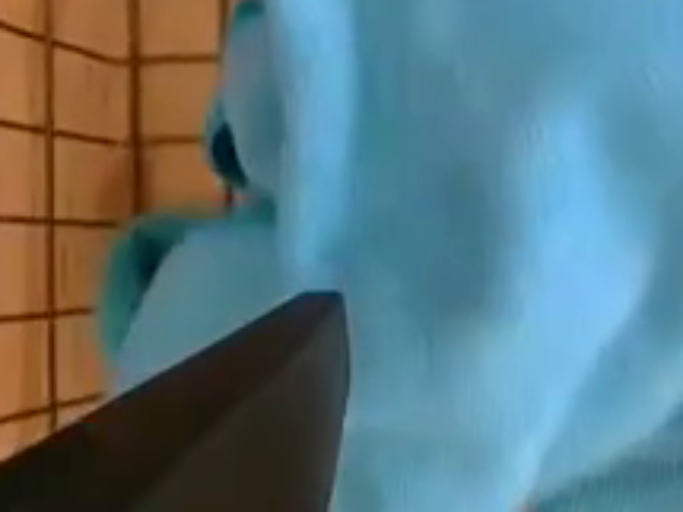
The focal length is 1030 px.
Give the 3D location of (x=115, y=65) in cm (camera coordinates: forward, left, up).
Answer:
(33.7, 6.8, 6.0)

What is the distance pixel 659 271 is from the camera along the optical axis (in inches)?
6.33

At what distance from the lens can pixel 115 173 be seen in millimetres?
337

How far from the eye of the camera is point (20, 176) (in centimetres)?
34.2

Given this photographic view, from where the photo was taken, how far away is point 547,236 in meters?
0.159

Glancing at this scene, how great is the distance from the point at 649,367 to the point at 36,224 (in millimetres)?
227

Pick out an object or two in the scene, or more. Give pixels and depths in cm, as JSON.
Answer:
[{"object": "top teal towel", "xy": [589, 157], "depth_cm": 15.9}]

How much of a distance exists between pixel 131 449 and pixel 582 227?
100 millimetres

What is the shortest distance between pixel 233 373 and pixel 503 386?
0.285 feet

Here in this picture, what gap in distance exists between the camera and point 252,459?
8.5 centimetres

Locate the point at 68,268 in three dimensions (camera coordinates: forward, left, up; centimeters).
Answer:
(34.0, 8.1, -0.3)

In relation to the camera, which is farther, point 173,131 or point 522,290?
point 173,131

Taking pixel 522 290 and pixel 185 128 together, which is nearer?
pixel 522 290

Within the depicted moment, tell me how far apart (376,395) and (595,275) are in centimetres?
4.2

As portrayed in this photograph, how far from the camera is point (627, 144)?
6.19 inches

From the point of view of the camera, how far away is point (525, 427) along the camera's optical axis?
16.9 centimetres

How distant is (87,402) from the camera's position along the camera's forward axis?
1.114ft
